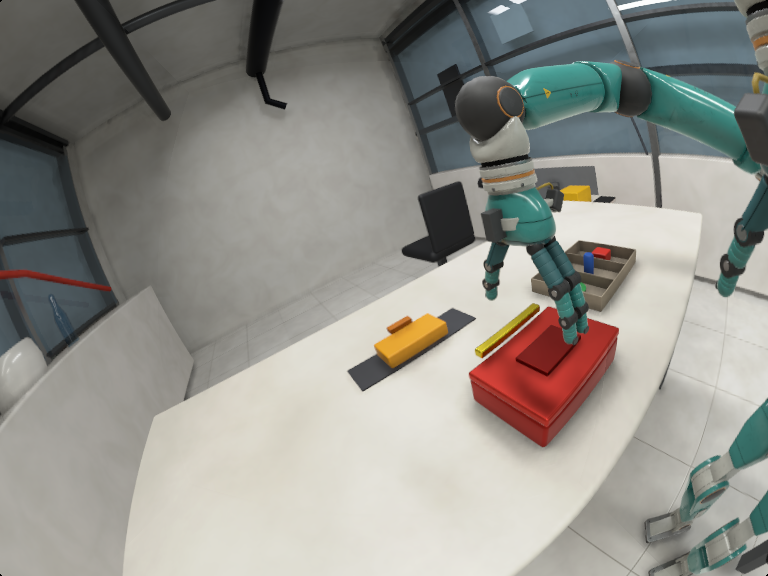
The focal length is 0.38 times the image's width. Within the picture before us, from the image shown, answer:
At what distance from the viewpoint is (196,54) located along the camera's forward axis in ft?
6.66

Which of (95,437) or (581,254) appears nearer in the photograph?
(581,254)

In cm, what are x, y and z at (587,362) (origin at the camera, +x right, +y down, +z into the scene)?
(26.1, 9.6, 29.8)

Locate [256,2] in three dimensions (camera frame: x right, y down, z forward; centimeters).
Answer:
(-108.3, -242.6, 140.6)

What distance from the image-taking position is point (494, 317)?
1.875ft

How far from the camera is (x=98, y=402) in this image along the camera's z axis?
3.313 ft

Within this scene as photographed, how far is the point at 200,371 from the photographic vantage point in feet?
8.89

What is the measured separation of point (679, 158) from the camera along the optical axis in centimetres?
109.7

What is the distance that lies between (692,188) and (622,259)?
5.795ft

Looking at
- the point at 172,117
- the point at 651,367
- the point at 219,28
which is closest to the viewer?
the point at 651,367

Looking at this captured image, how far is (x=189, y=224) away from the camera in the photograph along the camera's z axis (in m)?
2.97

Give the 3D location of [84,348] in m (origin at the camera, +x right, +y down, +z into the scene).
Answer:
(-1.881, 0.380, 1.077)

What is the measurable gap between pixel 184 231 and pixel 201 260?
43.8 cm

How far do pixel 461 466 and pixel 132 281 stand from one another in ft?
13.54

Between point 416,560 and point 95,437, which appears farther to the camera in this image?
point 95,437

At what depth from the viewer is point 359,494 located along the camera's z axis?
1.009ft

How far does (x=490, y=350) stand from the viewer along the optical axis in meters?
0.39

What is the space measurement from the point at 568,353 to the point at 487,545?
259mm

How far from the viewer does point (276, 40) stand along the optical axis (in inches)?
100.85

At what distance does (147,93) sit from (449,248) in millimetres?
3211

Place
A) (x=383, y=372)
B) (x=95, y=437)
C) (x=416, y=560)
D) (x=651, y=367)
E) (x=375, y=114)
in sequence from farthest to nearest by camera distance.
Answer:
1. (x=375, y=114)
2. (x=95, y=437)
3. (x=383, y=372)
4. (x=651, y=367)
5. (x=416, y=560)

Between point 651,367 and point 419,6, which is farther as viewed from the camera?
point 419,6

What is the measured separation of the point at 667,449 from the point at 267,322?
382.3 cm
